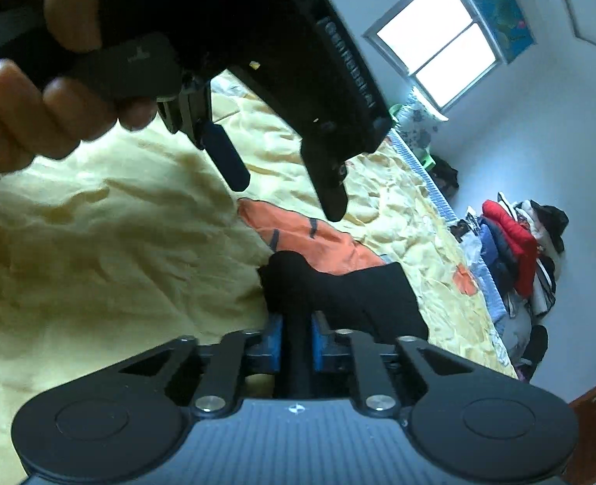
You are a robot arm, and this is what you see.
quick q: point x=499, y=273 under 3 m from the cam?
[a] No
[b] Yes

b

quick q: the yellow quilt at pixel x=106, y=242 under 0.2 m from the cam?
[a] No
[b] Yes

b

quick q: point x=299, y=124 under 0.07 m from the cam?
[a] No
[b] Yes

a

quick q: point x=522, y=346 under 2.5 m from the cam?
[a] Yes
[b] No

a

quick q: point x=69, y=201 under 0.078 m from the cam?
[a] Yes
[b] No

b

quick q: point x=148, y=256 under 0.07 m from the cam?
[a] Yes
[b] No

b

